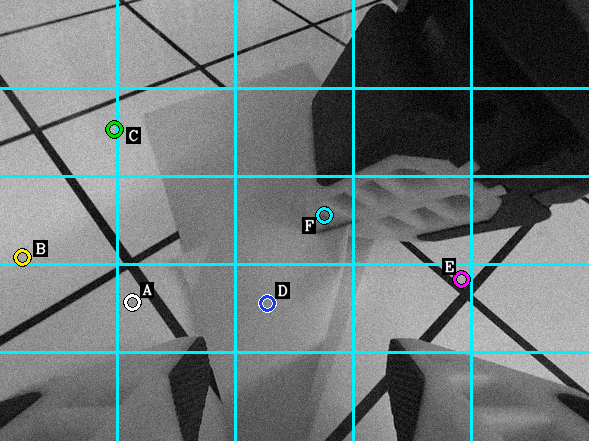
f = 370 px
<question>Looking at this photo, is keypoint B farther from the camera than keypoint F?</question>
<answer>yes</answer>
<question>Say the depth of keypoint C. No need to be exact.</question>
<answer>roughly 0.19 metres</answer>
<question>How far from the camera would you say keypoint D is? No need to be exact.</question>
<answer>roughly 0.14 metres</answer>
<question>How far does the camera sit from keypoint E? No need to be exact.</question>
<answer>roughly 0.16 metres</answer>
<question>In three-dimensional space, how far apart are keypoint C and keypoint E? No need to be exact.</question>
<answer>roughly 0.19 metres</answer>
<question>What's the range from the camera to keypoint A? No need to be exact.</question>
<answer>roughly 0.14 metres</answer>
